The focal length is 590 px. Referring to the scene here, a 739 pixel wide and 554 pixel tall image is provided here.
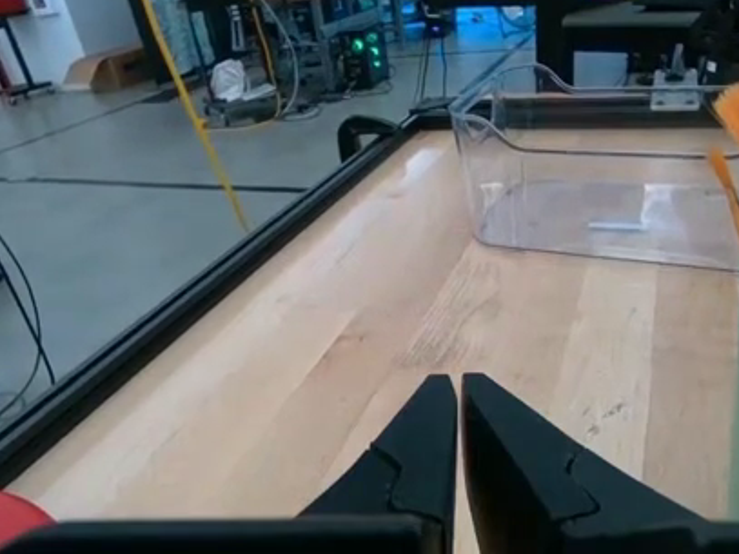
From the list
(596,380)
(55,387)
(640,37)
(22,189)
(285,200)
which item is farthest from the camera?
(22,189)

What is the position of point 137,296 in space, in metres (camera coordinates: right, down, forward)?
(-0.946, 0.083, 2.441)

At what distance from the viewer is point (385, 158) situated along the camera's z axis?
2.343 feet

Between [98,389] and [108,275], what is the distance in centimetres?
249.6

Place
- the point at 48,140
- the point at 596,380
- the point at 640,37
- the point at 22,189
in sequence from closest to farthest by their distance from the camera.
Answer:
the point at 596,380 < the point at 640,37 < the point at 22,189 < the point at 48,140

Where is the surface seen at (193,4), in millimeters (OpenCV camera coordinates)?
(-1446, -2245, 4953)

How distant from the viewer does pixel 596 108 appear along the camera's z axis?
694mm

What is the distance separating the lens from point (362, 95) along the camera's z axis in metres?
5.093

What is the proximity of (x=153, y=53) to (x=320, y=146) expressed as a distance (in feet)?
10.784

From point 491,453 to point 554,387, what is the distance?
0.259 metres

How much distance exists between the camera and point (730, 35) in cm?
58.2

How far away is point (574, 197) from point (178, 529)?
0.427m

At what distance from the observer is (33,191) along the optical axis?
3.956 m

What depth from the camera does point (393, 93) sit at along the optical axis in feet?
16.140

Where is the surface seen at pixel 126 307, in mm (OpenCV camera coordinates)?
(-964, 124, 2376)

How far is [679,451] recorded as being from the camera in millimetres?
266

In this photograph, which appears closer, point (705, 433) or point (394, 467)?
point (394, 467)

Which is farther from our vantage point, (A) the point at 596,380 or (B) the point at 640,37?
(B) the point at 640,37

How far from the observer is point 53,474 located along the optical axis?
12.48 inches

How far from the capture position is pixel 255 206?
319.3 centimetres

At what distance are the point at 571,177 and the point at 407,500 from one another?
0.395 m

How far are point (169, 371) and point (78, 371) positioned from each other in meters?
0.054

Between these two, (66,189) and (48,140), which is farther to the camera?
(48,140)
